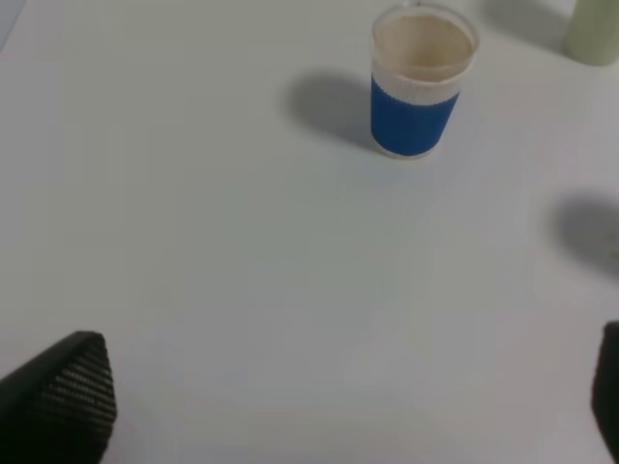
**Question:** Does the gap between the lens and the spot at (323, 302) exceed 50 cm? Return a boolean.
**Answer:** false

